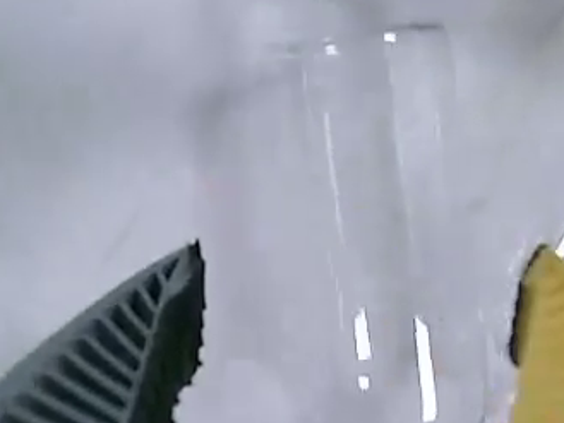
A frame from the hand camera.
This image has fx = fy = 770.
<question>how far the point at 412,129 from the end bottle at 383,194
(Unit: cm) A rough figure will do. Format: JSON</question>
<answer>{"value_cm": 2}</answer>
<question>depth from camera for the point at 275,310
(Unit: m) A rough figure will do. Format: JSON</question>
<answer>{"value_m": 0.20}</answer>
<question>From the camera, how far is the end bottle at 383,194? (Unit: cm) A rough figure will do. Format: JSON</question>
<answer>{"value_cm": 19}</answer>
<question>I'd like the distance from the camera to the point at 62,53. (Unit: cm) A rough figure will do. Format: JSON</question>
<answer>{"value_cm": 19}</answer>
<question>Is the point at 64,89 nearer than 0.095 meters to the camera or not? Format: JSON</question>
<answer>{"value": false}</answer>
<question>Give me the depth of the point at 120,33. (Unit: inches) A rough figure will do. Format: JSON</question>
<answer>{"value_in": 7}</answer>
